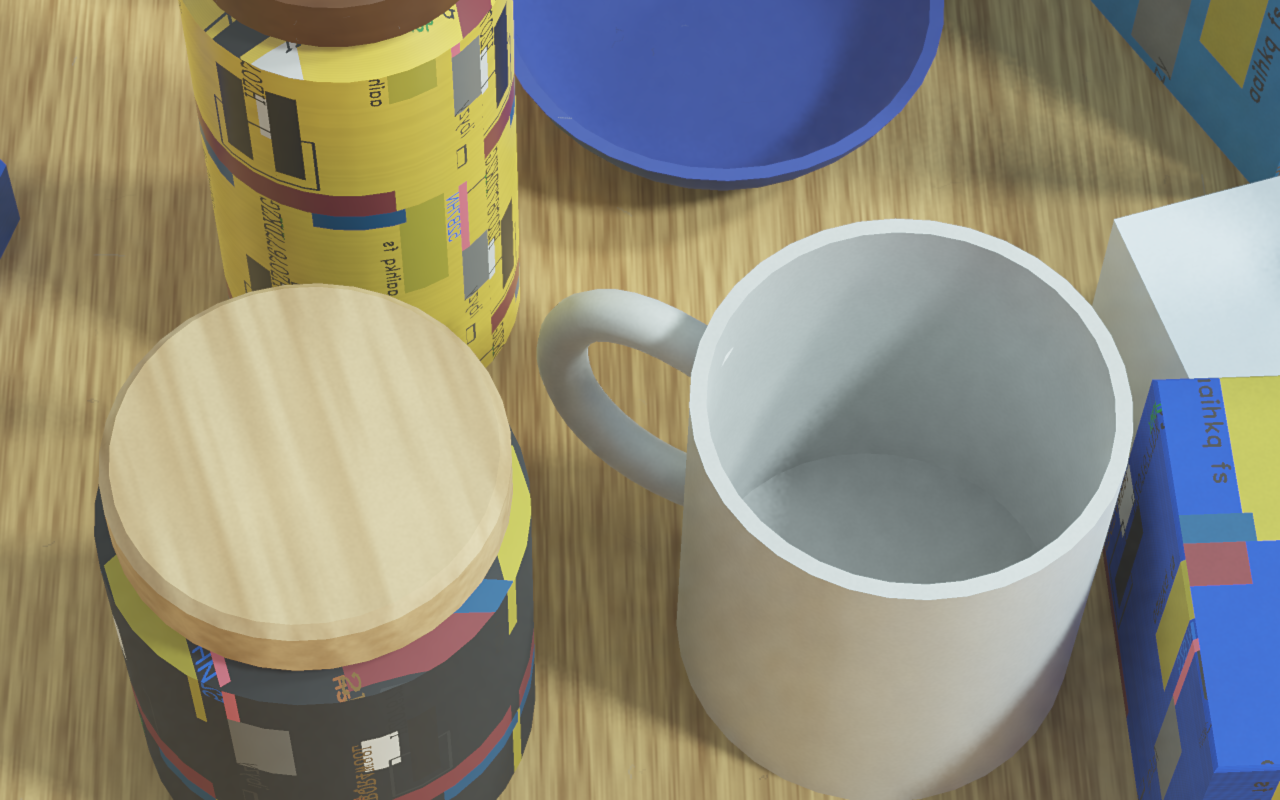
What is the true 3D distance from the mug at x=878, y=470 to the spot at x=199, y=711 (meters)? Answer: In the real scene, the mug at x=878, y=470 and the spot at x=199, y=711 are separated by 0.166 m, point to point.
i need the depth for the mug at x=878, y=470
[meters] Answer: Seen from the camera, the mug at x=878, y=470 lies at a depth of 0.661 m.
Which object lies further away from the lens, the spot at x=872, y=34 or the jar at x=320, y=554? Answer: Out of the spot at x=872, y=34 and the jar at x=320, y=554, the one further from the camera is the spot at x=872, y=34.
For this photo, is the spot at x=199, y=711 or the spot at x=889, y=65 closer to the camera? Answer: Of the spot at x=889, y=65 and the spot at x=199, y=711, the one nearer the lens is the spot at x=199, y=711.
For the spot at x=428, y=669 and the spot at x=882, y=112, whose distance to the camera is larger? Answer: In terms of distance to the camera, between the spot at x=428, y=669 and the spot at x=882, y=112 the larger belongs to the spot at x=882, y=112.
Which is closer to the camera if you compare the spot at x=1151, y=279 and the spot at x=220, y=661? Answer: Of the spot at x=1151, y=279 and the spot at x=220, y=661, the lower depth value goes to the spot at x=220, y=661.
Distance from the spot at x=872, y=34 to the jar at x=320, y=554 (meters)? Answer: The jar at x=320, y=554 and the spot at x=872, y=34 sit about 0.227 m from each other.
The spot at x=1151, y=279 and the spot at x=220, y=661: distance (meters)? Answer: Between the spot at x=1151, y=279 and the spot at x=220, y=661, the distance is 0.204 m.
